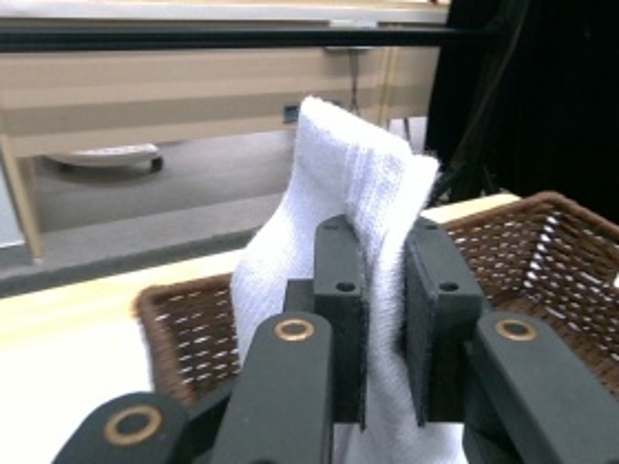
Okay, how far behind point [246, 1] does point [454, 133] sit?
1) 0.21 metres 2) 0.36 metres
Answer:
2)
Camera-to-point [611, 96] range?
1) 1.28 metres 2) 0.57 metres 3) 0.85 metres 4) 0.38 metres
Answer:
1)
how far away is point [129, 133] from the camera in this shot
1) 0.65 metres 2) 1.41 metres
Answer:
2)
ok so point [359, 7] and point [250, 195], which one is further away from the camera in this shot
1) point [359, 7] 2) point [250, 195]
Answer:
2)
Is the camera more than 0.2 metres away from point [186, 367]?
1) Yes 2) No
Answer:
1)
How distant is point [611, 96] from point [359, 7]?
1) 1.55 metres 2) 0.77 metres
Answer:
2)
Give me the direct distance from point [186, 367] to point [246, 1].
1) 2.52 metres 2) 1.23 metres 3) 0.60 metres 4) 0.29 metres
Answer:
2)
